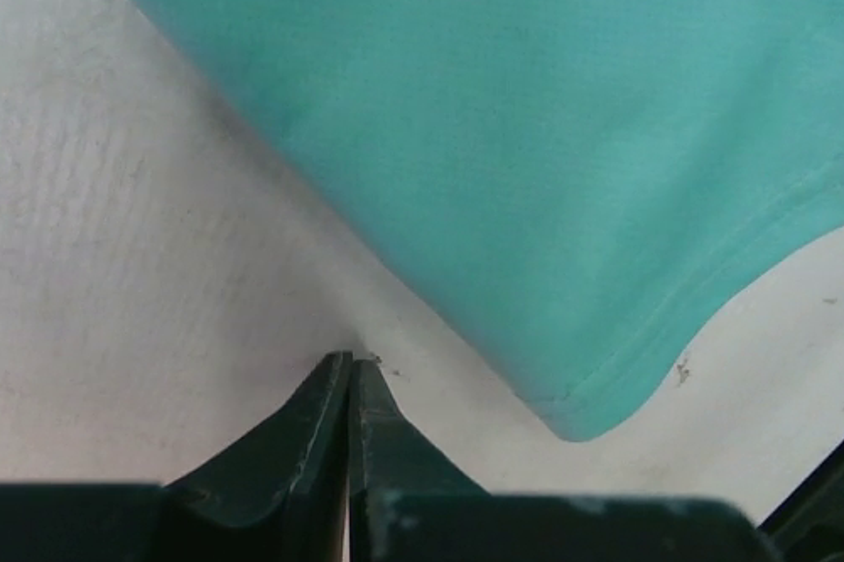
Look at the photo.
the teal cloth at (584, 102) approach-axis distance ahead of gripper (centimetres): 2.4
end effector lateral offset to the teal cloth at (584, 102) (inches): right 1.7
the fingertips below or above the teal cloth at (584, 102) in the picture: below
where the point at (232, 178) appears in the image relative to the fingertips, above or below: above
